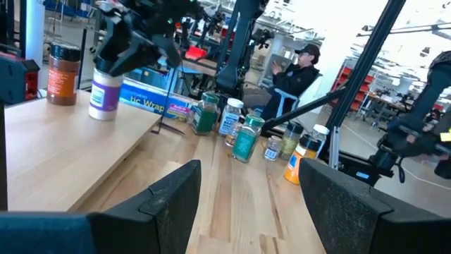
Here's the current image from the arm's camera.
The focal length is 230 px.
> For the fingers to point straight at the brown jar at 65,53, how much horizontal and vertical travel is needed in cm?
left 28.4, up 4.6
> In this image, how far are the gripper's fingertips from the purple label at 103,94 in cm? Number only.
37.5
> Tell me how far into the scene the brown jar at 65,53 sits, measured from the camera. In cm, please. Number only.
38.1
